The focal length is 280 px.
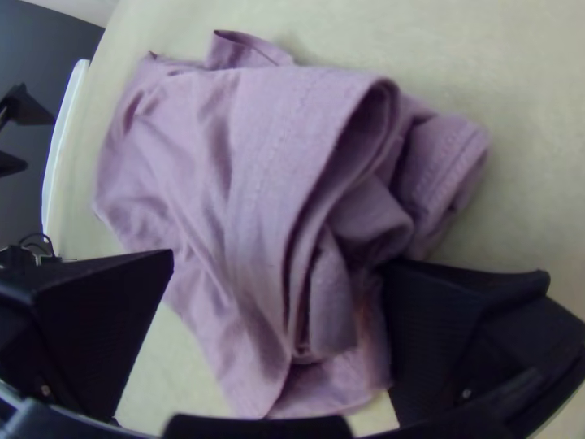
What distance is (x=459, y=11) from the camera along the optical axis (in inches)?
3.03

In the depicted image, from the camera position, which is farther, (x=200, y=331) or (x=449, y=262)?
(x=200, y=331)

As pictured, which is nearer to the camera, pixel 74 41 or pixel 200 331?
pixel 200 331

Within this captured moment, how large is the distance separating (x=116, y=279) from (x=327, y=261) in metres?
0.055

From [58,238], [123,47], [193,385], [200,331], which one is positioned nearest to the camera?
[200,331]

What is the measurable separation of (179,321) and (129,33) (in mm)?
357

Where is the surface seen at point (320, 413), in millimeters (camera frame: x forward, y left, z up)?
(91, -13, -78)

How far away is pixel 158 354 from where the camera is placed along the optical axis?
193 millimetres

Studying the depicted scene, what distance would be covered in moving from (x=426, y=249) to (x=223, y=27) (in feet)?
0.595

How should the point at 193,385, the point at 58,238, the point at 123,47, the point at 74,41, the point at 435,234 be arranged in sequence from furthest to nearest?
the point at 74,41 → the point at 58,238 → the point at 123,47 → the point at 193,385 → the point at 435,234

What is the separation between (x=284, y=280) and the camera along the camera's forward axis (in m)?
0.076

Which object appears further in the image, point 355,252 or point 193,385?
point 193,385

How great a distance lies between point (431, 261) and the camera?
84mm

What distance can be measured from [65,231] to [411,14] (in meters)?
0.577

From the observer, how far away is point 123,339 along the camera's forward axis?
6.3 centimetres

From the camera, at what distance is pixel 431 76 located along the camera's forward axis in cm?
8.9

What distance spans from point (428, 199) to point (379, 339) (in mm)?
47

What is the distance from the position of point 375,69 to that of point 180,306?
15.6cm

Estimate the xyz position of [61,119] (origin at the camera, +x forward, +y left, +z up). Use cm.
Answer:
(48.3, 57.1, 23.3)

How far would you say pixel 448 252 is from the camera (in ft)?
0.278

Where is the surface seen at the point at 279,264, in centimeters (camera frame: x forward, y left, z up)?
(7.5, 0.3, -1.2)

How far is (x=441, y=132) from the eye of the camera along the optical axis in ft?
0.244

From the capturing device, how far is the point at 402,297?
0.075m
